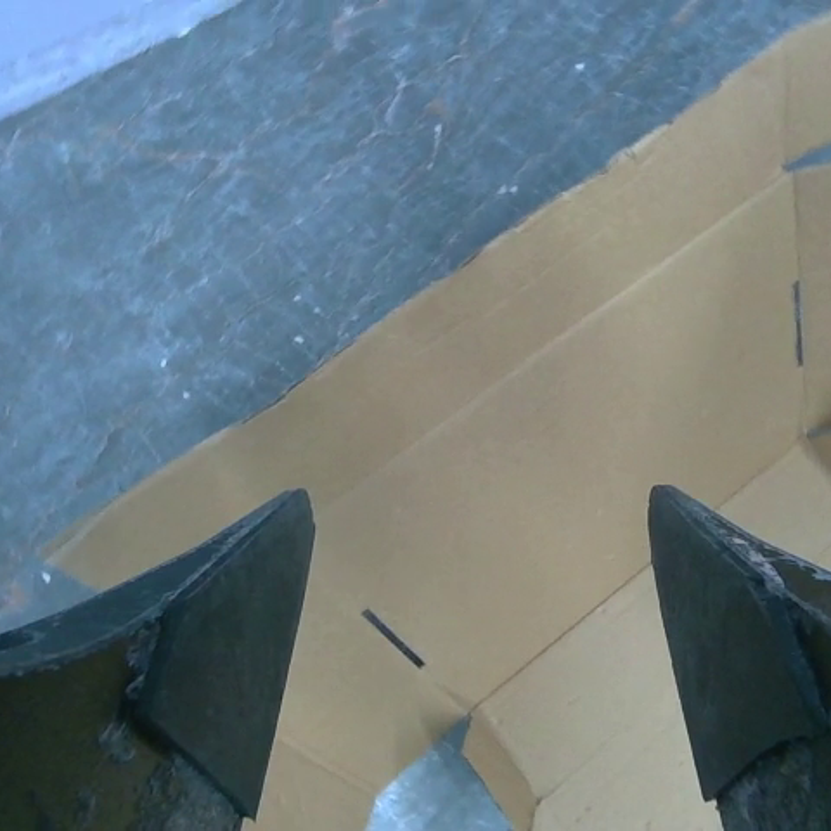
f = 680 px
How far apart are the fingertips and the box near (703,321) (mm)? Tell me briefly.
206 mm.
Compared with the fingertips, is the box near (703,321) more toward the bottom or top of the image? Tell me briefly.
The box near (703,321) is closer to the top edge than the fingertips.
